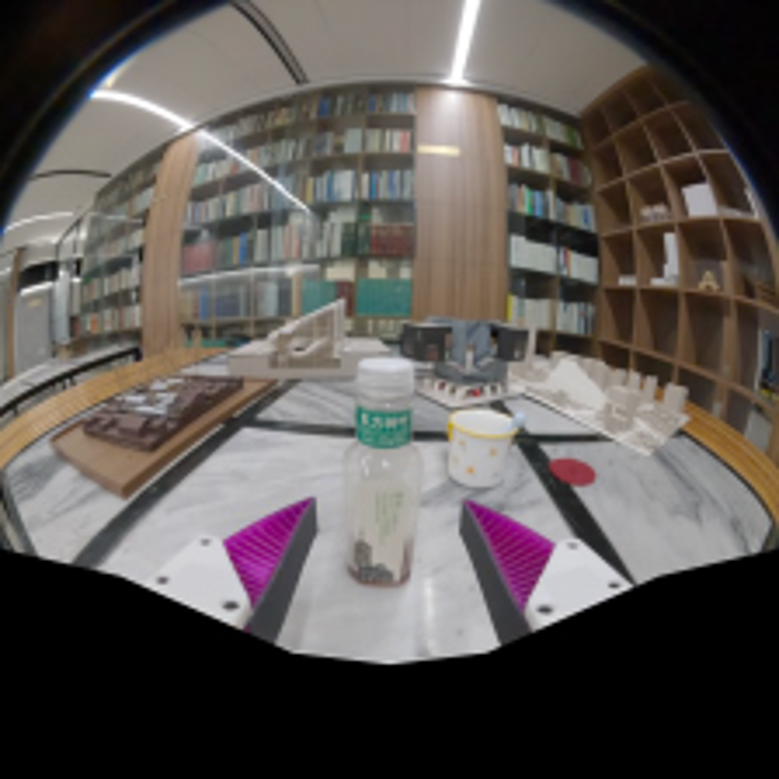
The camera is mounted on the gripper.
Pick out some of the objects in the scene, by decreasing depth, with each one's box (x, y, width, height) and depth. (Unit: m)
- wooden bookshelf: [497, 97, 126, 258], 2.154 m
- wooden bookshelf: [177, 83, 240, 265], 2.149 m
- white architectural model: [226, 299, 167, 80], 0.950 m
- white architectural model: [417, 379, 105, 28], 0.818 m
- white architectural model: [511, 351, 178, 105], 0.765 m
- red round coaster: [549, 459, 46, 28], 0.435 m
- brown architectural model: [83, 379, 160, 73], 0.429 m
- white cup: [449, 410, 69, 77], 0.383 m
- clear plastic bottle: [344, 358, 77, 226], 0.211 m

